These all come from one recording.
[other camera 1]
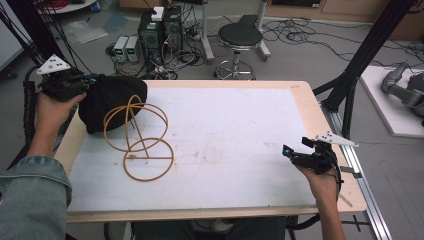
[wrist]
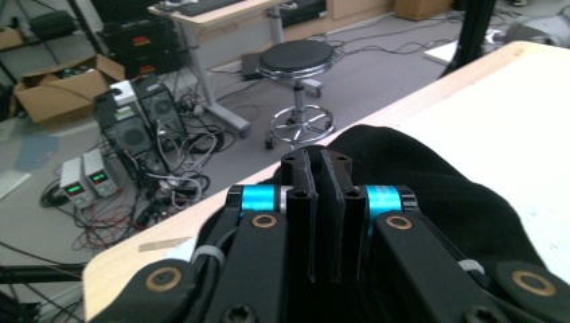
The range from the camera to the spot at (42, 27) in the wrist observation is 204 centimetres.
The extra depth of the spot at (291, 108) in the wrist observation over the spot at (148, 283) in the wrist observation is 145 centimetres.
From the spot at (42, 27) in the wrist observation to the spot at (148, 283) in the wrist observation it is 277 centimetres.
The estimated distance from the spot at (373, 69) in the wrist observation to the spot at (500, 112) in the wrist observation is 176 centimetres.
